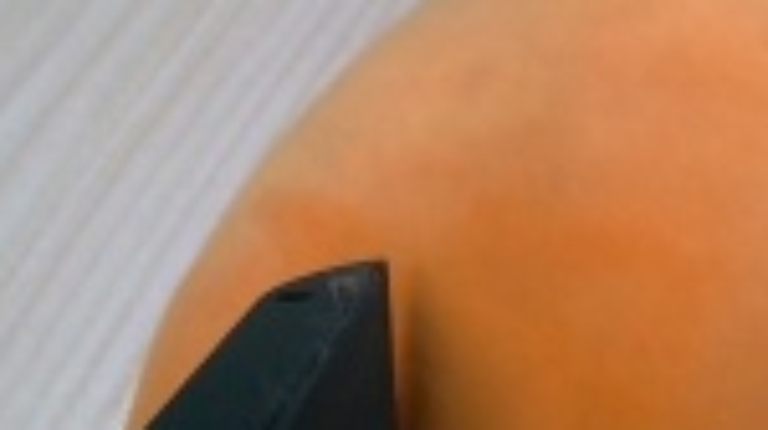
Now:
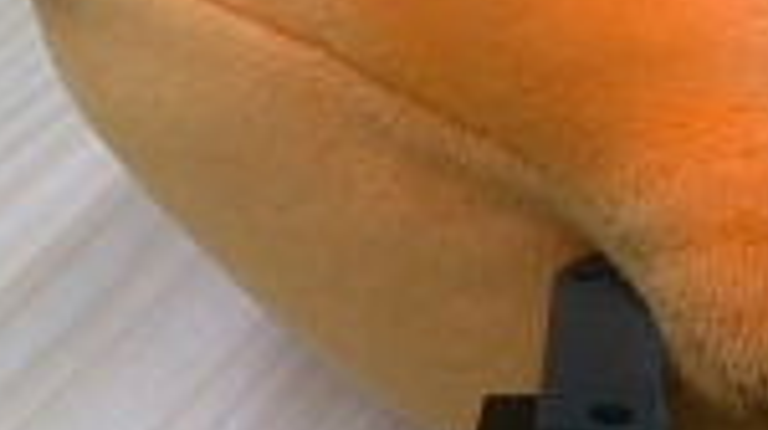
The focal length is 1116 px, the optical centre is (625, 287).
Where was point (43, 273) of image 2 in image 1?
out of view
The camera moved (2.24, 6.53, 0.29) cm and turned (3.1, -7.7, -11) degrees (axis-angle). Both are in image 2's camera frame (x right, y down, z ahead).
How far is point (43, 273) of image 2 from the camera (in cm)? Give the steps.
Match in image 1: out of view, so can't triangulate
Depth by eye ≈ 18.7 cm
